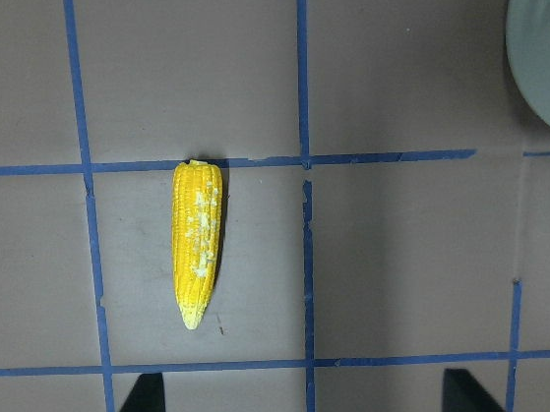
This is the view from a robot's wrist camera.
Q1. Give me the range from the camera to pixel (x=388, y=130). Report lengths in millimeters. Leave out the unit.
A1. 490

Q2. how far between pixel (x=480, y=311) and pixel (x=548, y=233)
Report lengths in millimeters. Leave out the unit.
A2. 114

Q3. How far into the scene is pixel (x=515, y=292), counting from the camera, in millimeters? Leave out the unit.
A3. 526

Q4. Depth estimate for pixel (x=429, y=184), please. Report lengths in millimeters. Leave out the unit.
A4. 501

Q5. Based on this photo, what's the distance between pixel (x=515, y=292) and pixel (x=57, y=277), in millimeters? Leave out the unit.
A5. 520

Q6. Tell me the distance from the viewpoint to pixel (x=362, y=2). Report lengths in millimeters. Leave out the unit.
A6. 464

